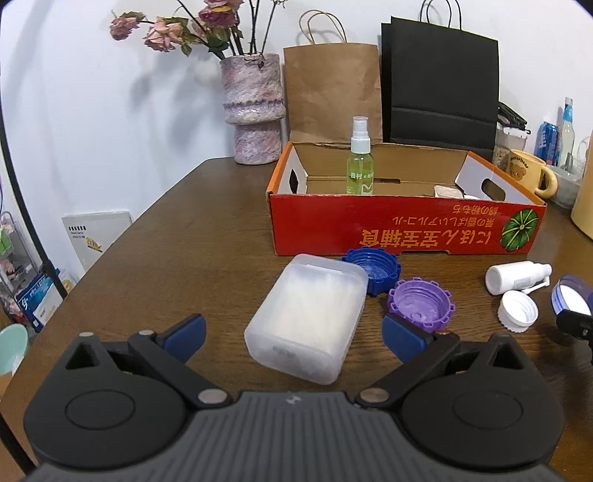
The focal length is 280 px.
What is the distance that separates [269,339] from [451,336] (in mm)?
104

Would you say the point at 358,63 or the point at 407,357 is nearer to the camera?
the point at 407,357

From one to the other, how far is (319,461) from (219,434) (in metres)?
0.021

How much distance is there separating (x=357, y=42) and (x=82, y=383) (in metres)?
0.702

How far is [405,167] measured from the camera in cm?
44.6

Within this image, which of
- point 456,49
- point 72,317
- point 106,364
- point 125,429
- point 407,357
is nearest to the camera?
point 125,429

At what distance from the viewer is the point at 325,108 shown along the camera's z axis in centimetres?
53.9

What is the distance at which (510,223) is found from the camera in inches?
9.59

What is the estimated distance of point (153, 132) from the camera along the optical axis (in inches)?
26.13

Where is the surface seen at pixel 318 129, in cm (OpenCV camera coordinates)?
(5.2, -25.8, 56.9)

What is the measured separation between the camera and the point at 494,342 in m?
0.077

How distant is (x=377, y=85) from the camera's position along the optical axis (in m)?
0.499

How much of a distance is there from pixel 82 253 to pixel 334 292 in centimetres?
122.6

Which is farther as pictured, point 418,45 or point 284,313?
point 418,45

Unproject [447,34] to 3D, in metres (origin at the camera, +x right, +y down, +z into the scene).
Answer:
(0.309, -0.433, 0.370)

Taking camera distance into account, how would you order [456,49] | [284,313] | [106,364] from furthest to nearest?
[456,49], [284,313], [106,364]

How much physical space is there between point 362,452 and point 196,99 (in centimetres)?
75.6

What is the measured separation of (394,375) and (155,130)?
816mm

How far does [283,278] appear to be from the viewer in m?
0.200

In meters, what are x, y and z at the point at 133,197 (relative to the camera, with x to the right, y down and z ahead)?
(-0.528, -0.165, 0.788)

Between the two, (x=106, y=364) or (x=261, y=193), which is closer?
(x=106, y=364)

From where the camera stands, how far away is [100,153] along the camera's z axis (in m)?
0.706

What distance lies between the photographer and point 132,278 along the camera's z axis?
27.4 centimetres
